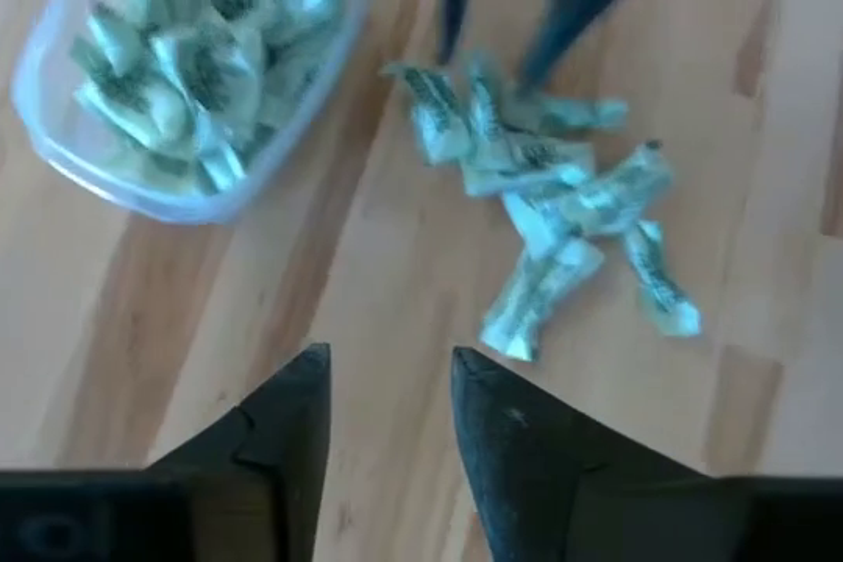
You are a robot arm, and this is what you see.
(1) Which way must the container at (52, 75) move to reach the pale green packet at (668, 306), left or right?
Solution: right
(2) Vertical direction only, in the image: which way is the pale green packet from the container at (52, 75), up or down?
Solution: down
